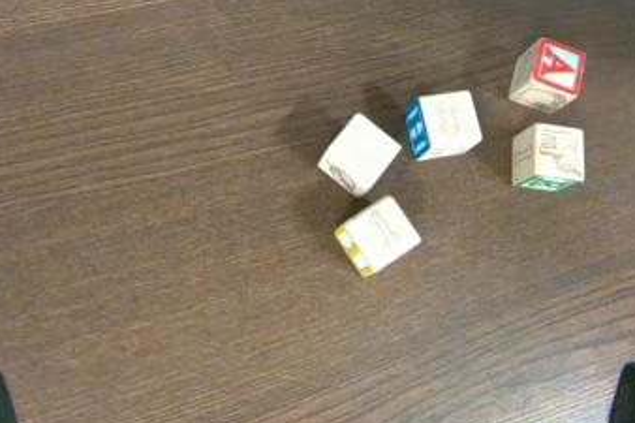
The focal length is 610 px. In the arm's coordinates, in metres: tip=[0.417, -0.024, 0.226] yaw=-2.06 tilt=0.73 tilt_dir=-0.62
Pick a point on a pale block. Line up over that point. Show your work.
Pale block: pixel (376, 237)
Going straight down, the gripper lands at: (260, 365)
Gap right in the image: about 0.057 m
Gap up in the image: about 0.064 m
Image right, in the arm's axes = (cos(yaw), sin(yaw)) = (cos(-2.06), sin(-2.06)) = (-0.470, -0.883)
Image up, in the arm's axes = (-sin(yaw), cos(yaw)) = (0.883, -0.470)
Move = gap right * image right + gap up * image up = 0.057 * (-0.470, -0.883) + 0.064 * (0.883, -0.470) = (0.030, -0.080) m
Goal = tip + move = (0.417, -0.024) + (0.030, -0.080) = (0.447, -0.104) m
Length of the move = sqrt(0.030^2 + (-0.080)^2) = 0.085 m
Lined up before the move (within 0.02 m)? 0.085 >= 0.02, so no
